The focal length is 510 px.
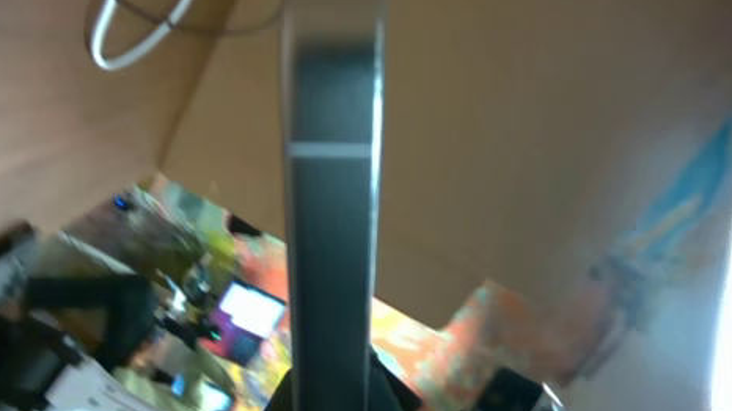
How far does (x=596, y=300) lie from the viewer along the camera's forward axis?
2.748 meters

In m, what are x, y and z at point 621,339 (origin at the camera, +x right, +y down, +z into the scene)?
(1.293, 0.683, 2.642)

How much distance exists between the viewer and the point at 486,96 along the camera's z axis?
84.7 cm

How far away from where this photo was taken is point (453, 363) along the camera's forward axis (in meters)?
2.994

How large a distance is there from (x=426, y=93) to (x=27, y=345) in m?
0.662

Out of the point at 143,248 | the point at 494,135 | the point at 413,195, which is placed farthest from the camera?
the point at 143,248

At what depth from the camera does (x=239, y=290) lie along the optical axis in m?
2.584

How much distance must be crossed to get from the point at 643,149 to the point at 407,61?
40.6 centimetres

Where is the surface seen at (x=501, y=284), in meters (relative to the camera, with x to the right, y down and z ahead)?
(0.251, 0.148, 0.960)

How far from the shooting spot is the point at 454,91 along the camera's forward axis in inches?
33.52

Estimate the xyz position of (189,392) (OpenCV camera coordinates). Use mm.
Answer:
(-726, 771, 2033)

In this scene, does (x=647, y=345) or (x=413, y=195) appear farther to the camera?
(x=647, y=345)

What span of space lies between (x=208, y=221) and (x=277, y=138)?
173.2 centimetres

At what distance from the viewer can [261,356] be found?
8.867 feet

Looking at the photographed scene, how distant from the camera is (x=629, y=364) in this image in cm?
254.2

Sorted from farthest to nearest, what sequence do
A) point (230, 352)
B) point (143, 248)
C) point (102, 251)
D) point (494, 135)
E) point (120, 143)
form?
1. point (230, 352)
2. point (143, 248)
3. point (102, 251)
4. point (494, 135)
5. point (120, 143)

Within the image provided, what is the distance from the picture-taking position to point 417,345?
295.7cm

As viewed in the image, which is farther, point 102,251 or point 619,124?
point 102,251

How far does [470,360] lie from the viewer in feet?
9.772

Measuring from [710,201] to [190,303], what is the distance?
97.64 inches

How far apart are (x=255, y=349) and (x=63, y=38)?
2428mm

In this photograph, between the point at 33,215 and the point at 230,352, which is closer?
the point at 33,215

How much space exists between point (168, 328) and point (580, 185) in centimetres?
179.5
